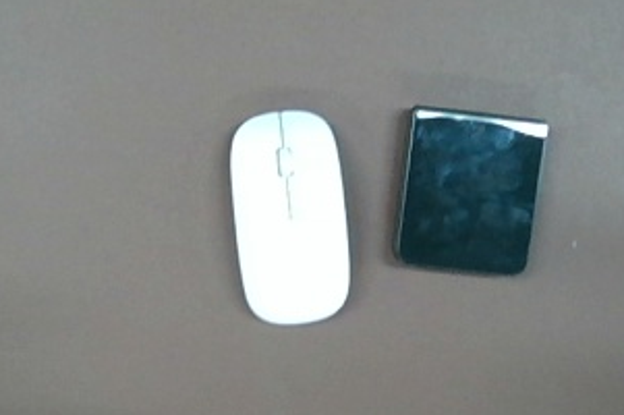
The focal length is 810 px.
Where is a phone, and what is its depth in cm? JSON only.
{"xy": [473, 162], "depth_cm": 42.6}
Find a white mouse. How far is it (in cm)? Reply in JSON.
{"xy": [289, 204], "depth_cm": 42.1}
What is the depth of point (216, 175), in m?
0.436
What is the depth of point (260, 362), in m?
0.451
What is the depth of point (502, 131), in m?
0.424
